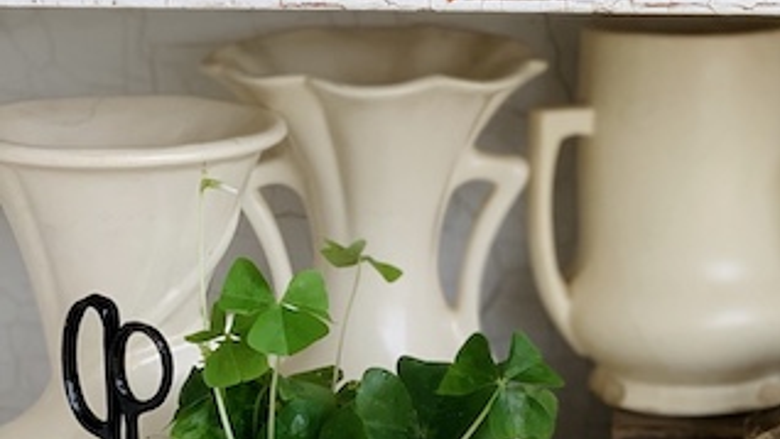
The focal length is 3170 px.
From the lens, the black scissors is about 1.16 m away.
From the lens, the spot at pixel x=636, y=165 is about 1.30 m away.
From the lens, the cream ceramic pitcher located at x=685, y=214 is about 1.29 m away.
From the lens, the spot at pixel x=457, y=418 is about 1.17 m away.
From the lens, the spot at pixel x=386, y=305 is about 1.27 m away.
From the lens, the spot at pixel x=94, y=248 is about 1.19 m away.
